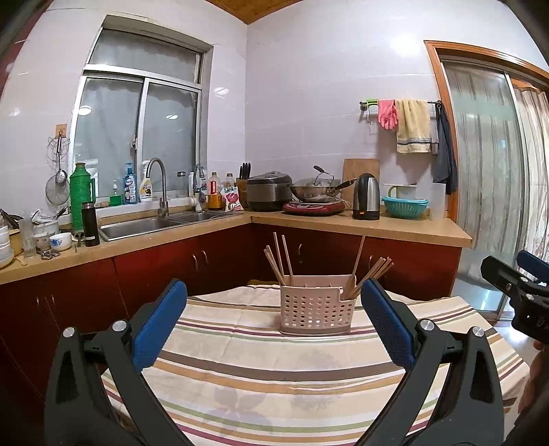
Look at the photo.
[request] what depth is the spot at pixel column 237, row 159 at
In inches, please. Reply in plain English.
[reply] The spot at pixel column 237, row 159 is at a depth of 72.6 in.
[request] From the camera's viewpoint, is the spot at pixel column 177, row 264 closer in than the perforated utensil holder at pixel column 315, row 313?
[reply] No
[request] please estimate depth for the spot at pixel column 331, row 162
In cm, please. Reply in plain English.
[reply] From the lens, the spot at pixel column 331, row 162 is about 144.9 cm away.
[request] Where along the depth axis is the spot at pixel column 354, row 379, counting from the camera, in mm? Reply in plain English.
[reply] In this image, the depth of the spot at pixel column 354, row 379 is roughly 315 mm.
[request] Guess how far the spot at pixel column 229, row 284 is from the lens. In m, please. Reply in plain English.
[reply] Relative to the camera, the spot at pixel column 229, row 284 sits at a depth of 1.092 m.
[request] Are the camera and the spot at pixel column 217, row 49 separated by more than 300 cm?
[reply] No
